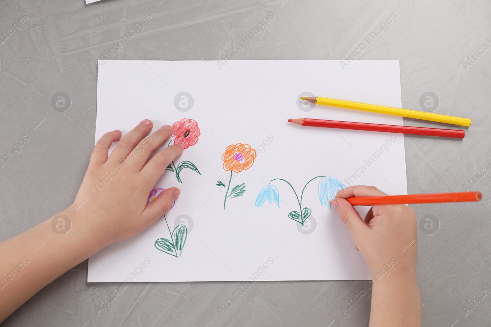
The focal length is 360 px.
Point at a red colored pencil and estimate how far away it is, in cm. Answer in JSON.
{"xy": [381, 127], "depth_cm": 37.0}
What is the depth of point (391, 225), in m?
0.328
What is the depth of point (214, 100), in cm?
37.5
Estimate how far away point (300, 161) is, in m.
0.367
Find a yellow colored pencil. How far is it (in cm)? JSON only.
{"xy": [390, 111], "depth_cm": 37.1}
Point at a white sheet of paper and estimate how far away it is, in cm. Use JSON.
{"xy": [279, 156], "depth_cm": 36.8}
